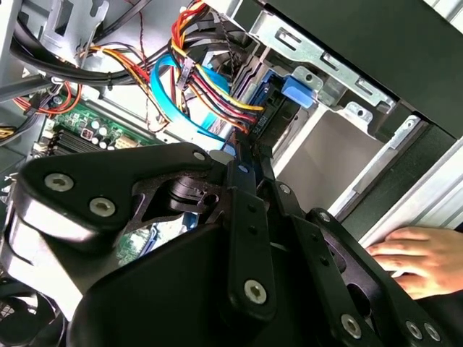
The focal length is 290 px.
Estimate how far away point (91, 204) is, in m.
0.07
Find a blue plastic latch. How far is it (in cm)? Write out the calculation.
Position in the image: (301, 94)
Edges: (284, 84), (313, 102)
Span in the image = sqrt((313 - 284)**2 + (102 - 84)**2) = 34 px
Physical span ~ 1.8 cm
Distance from the camera = focal length * physical span / span in the image = 290 * 1.8 / 34 = 15.4 cm
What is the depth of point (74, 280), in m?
0.06
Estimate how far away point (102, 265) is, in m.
0.07
